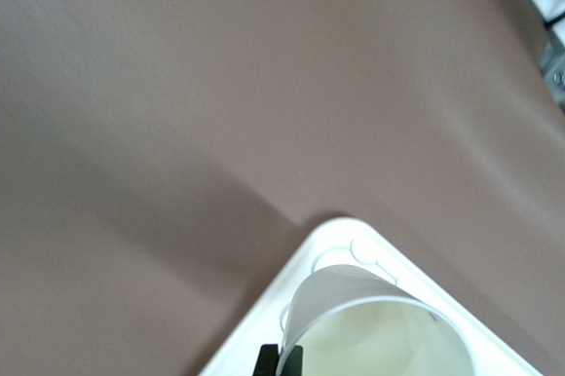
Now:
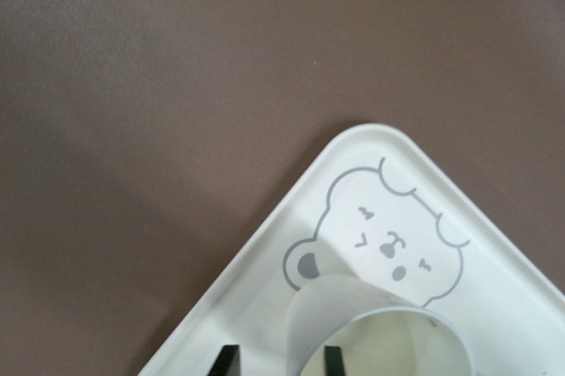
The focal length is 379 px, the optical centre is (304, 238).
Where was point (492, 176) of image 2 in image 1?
[435, 247]
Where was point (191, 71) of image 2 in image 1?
[212, 185]
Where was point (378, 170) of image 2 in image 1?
[349, 248]
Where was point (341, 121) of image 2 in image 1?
[321, 213]
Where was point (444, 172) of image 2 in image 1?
[399, 246]
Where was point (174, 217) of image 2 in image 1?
[200, 289]
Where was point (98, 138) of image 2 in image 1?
[146, 235]
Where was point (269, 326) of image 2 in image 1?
hidden
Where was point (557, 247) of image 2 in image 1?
[488, 296]
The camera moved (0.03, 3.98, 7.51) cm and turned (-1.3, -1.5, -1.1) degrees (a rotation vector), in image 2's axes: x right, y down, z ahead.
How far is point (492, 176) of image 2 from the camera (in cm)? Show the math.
In image 1: (435, 247)
Lens distortion: small
Without the rotation = (435, 247) rotated by (1.3, 1.5, 1.1) degrees = (446, 241)
Shift in y = 241 - 176 = 65 px
Pixels from centre = 241 - 238 = 3 px
Depth = (focal length * move down - pixels from centre * move ahead) / shift = (379 * 3.98 - 3 * 7.51) / 65 = (1508.42 - 22.53) / 65 = 1485.89 / 65 = 22.9 cm
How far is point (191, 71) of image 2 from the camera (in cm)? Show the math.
In image 1: (212, 185)
Lens distortion: small
Without the rotation = (212, 185) rotated by (1.3, 1.5, 1.1) degrees = (223, 175)
Shift in y = 175 - 71 = 104 px
Pixels from centre = 175 - 238 = -63 px
Depth = (focal length * move down - pixels from centre * move ahead) / shift = (379 * 3.98 - (-63) * 7.51) / 104 = (1508.42 - (-473.13)) / 104 = 1981.55 / 104 = 19.1 cm
